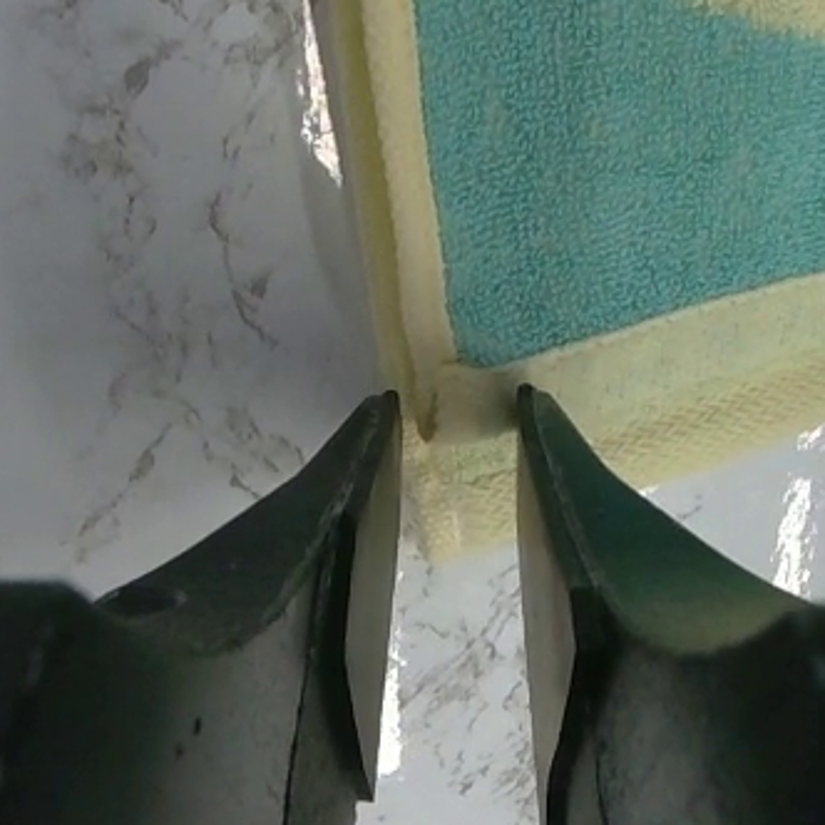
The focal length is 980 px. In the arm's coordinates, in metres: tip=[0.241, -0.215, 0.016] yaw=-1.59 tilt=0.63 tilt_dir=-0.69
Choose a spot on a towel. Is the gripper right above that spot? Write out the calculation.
Towel: at (788, 45)
Going straight down, the gripper lands at: (453, 418)
Offset right in the image ≈ 0.058 m
Offset up in the image ≈ 0.052 m
Image right, in the arm's axes = (cos(yaw), sin(yaw)) = (cos(-1.59), sin(-1.59)) = (-0.019, -1.000)
Image up, in the arm's axes = (-sin(yaw), cos(yaw)) = (1.000, -0.019)
Move = offset right × image right + offset up × image up = 0.058 × (-0.019, -1.000) + 0.052 × (1.000, -0.019) = (0.051, -0.059) m
Target = tip + move = (0.241, -0.215) + (0.051, -0.059) = (0.292, -0.274) m
Length of the move = √(0.051² + (-0.059)²) = 0.078 m
Lined up (within 0.02 m)? 0.078 ≥ 0.02, so no
